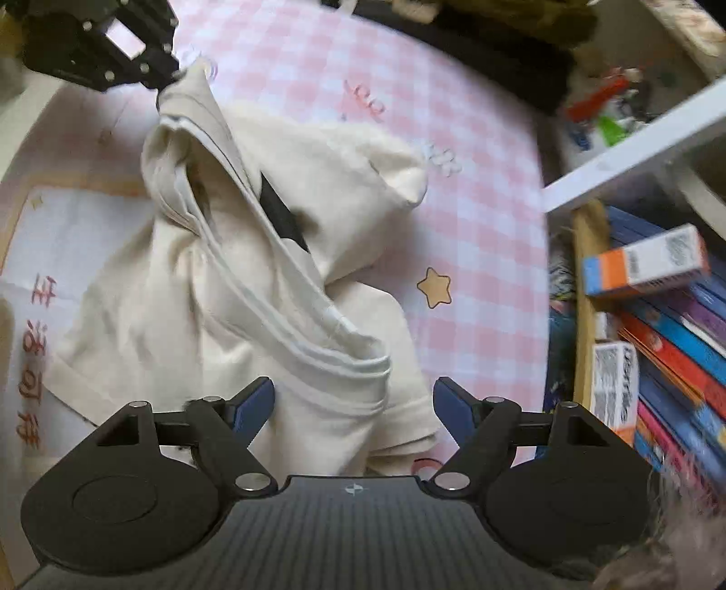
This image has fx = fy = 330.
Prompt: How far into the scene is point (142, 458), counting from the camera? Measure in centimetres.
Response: 5.6 centimetres or so.

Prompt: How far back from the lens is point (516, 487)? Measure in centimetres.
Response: Looks like 5.0 centimetres.

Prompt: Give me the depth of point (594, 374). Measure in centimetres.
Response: 26.9 centimetres or so.

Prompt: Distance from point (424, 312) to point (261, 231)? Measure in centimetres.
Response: Looks like 13.6 centimetres.

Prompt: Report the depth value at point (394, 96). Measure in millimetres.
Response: About 293 millimetres.

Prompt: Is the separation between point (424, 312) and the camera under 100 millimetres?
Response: no

